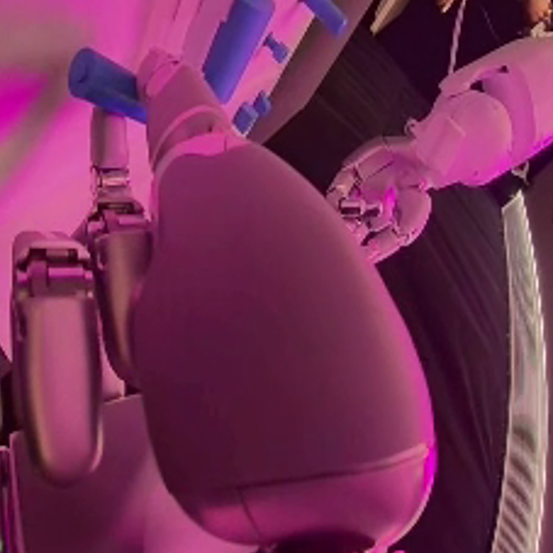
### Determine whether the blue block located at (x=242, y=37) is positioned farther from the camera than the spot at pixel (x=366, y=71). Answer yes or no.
no

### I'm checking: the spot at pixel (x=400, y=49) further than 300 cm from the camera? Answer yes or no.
no

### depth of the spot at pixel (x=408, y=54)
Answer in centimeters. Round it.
Roughly 216 cm from the viewpoint.

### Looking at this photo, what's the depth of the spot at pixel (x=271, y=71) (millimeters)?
Its depth is about 328 mm.

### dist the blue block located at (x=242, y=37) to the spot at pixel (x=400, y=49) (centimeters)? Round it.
Around 253 cm.

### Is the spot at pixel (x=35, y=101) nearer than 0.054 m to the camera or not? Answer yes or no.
no

